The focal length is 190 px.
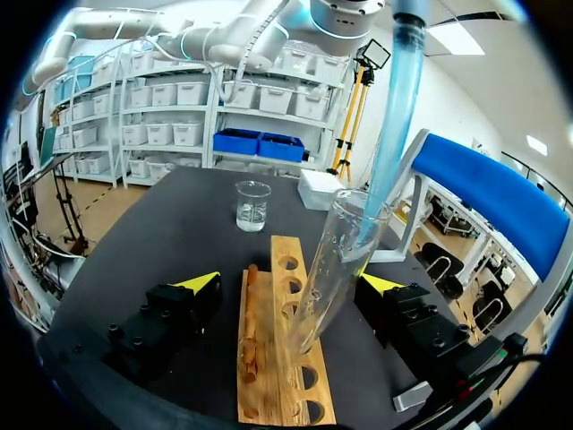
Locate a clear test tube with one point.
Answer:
(330, 273)

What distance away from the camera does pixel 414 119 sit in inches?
83.40

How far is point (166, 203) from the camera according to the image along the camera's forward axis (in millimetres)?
378

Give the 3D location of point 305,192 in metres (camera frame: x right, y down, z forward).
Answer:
(0.041, -0.046, 0.505)

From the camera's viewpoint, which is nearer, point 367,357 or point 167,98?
point 367,357

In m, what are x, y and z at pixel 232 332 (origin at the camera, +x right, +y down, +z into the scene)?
(-0.070, 0.147, 0.183)

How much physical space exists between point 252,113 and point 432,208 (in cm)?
296.0

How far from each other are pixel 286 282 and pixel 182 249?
0.208 meters

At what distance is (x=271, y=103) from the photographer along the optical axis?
1424mm

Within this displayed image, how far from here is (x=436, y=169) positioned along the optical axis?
0.200 meters

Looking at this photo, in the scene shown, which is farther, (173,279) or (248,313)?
(173,279)

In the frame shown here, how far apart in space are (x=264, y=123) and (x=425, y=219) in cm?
273.8

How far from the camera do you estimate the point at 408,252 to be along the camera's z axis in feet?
1.305

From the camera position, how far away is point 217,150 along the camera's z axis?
5.252 feet

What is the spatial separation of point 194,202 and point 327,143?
1947 mm

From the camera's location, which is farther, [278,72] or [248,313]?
[278,72]

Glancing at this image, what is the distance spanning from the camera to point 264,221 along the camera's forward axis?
383 mm

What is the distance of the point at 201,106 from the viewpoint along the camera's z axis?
55.61 inches
